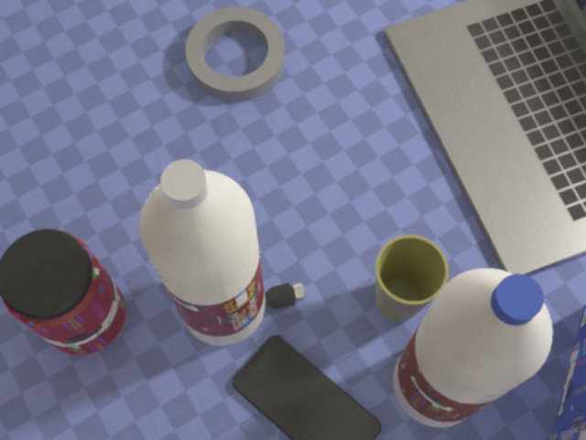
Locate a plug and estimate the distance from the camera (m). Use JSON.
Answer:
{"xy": [285, 295], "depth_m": 0.794}

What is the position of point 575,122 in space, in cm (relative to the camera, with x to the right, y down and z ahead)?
(31.5, -10.9, 87.6)

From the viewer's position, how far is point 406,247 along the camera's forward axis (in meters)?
0.751

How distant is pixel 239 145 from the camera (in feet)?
2.891

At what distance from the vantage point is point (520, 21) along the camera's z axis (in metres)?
0.926

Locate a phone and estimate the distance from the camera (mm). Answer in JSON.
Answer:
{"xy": [301, 396], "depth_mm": 772}

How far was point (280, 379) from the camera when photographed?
778mm

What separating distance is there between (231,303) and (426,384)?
0.574ft

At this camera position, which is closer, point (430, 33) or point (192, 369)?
point (192, 369)

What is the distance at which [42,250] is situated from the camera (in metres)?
0.682

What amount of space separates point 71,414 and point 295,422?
0.723 feet

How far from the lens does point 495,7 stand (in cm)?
93.3

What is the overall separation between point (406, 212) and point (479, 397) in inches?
11.63

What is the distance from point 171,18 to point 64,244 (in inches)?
14.67

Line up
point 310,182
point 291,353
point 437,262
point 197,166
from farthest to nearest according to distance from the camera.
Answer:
point 310,182, point 291,353, point 437,262, point 197,166

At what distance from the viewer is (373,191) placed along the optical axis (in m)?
0.860

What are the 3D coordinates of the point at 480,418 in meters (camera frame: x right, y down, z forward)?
(0.184, 0.195, 0.771)

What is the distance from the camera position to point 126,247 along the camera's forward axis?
837mm

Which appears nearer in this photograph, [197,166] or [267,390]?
[197,166]
